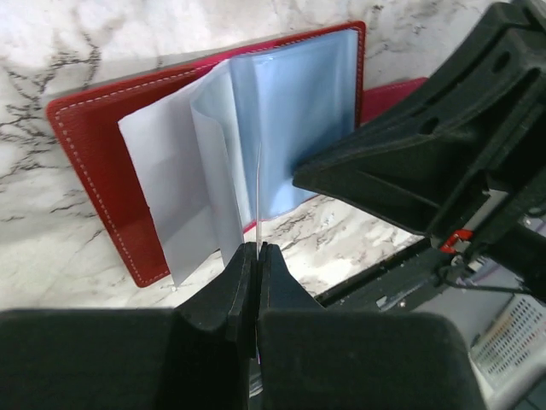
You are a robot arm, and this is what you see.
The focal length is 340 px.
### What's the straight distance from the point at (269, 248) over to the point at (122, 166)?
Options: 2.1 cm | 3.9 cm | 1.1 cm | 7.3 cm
7.3 cm

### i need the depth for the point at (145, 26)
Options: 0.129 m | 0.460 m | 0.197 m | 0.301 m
0.129 m

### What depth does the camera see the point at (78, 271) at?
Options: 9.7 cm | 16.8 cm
16.8 cm

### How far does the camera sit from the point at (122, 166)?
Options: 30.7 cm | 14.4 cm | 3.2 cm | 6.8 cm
14.4 cm

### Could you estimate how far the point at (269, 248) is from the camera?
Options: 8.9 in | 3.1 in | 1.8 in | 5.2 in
5.2 in

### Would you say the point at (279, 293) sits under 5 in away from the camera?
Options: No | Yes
Yes

